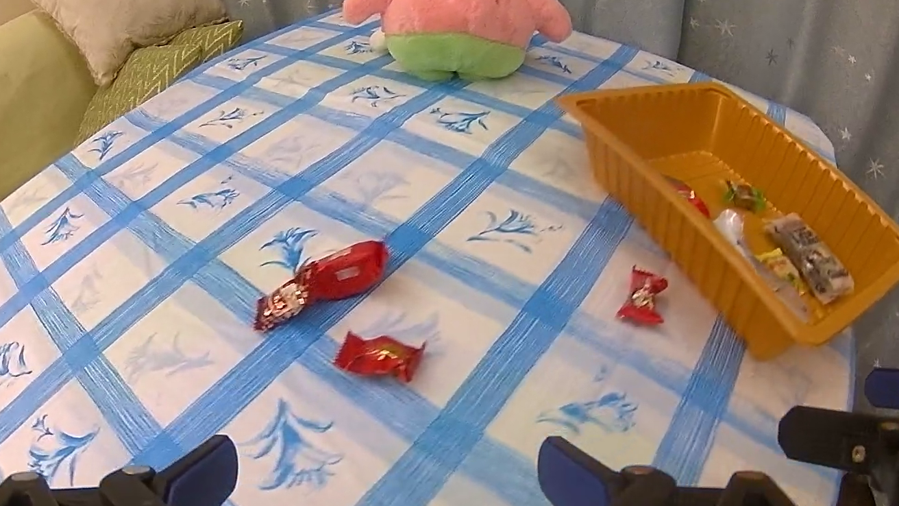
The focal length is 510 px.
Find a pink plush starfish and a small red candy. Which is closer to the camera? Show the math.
Pink plush starfish: at (454, 11), depth: about 44.2 cm
Small red candy: at (351, 271), depth: about 31.8 cm
Compare the depths: 31.8 < 44.2
Closer: small red candy
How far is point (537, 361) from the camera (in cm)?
29.0
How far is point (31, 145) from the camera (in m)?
1.015
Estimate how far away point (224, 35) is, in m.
1.007
